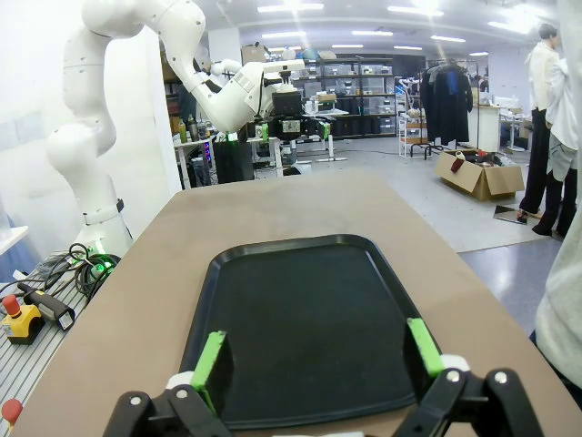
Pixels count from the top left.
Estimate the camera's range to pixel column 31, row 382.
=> Estimated at 40.5 centimetres.
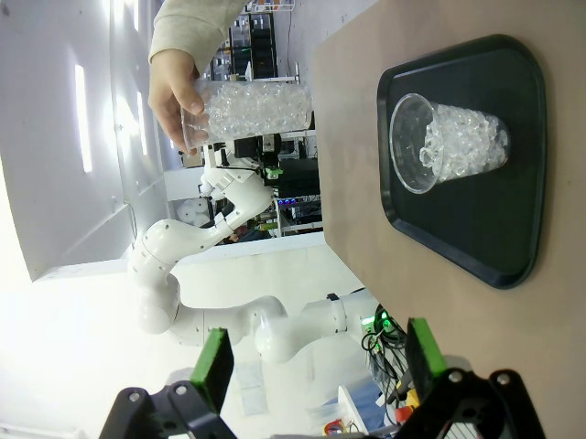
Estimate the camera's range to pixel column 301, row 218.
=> Estimated at 365.8 centimetres.
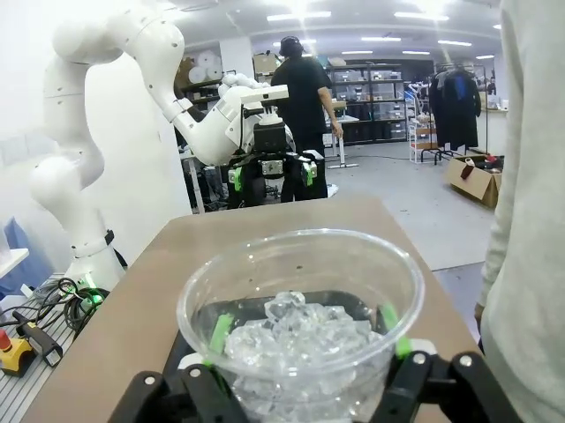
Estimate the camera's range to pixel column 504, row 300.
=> Estimated at 31.3 centimetres.
